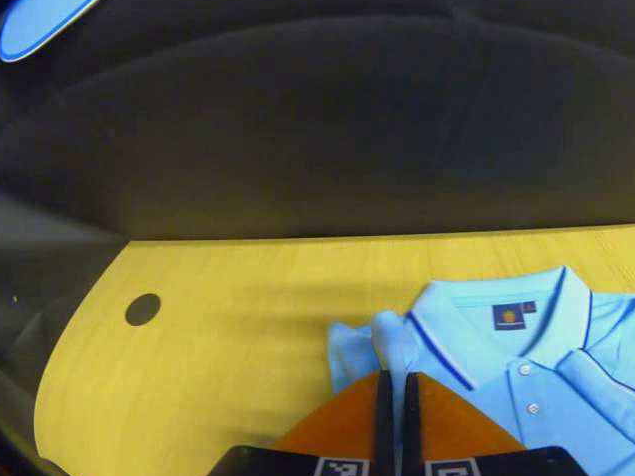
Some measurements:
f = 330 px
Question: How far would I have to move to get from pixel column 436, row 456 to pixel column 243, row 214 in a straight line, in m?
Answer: Looks like 0.308 m.

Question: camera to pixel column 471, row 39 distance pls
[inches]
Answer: Approximately 5.7 in.

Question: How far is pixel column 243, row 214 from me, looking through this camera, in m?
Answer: Somewhere near 0.338 m.

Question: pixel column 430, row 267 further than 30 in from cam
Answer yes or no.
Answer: No.

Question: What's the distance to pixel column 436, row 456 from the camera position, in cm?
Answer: 6.6 cm, roughly.

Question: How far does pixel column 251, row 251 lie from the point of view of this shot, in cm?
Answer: Pixel column 251, row 251 sits about 38.4 cm away.

